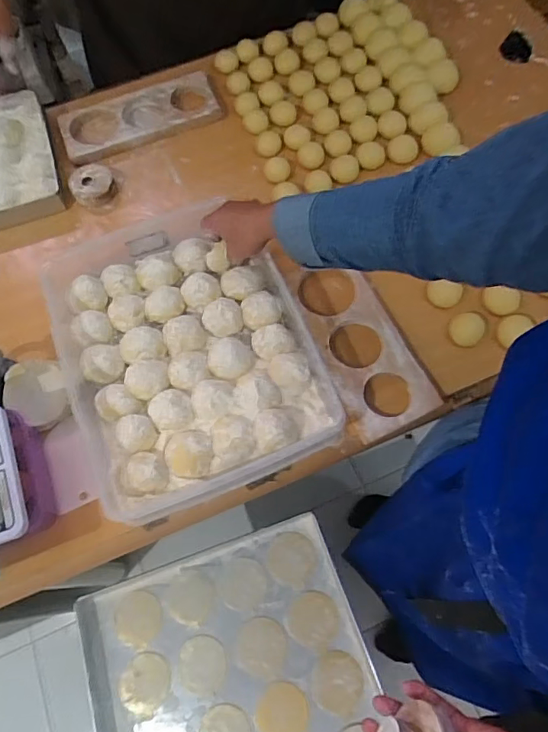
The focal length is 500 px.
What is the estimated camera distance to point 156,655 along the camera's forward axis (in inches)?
30.49

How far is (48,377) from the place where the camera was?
0.623 m

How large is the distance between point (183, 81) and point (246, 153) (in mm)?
174

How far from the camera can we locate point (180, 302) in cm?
66.1

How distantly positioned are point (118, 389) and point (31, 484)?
0.148 m

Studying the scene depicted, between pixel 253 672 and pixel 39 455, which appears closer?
pixel 39 455

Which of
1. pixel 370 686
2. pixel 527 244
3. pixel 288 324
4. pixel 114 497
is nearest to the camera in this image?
pixel 527 244

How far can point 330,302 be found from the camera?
71.0cm

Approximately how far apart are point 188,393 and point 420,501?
11.87 inches

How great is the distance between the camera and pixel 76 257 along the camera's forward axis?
2.164 ft

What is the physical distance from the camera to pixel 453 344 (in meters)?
0.645

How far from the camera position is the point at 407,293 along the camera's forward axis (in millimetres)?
675

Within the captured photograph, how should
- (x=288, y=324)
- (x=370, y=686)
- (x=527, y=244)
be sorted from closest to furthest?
(x=527, y=244) < (x=288, y=324) < (x=370, y=686)

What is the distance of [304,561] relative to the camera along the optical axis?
2.672 ft

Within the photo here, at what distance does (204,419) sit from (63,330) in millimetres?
229

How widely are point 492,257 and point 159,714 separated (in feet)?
2.572

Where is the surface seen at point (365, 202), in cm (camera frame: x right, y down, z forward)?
(8.8, -15.8, 47.9)

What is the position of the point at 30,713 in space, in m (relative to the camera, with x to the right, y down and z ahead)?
(-0.571, 0.815, 1.164)

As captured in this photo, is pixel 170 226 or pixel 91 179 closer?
pixel 170 226

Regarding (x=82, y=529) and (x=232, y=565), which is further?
(x=232, y=565)

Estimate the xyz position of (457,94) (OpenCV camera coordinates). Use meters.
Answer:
(0.299, -0.442, 0.807)

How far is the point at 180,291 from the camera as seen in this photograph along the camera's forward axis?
0.672 meters

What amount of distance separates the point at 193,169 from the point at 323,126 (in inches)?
8.55
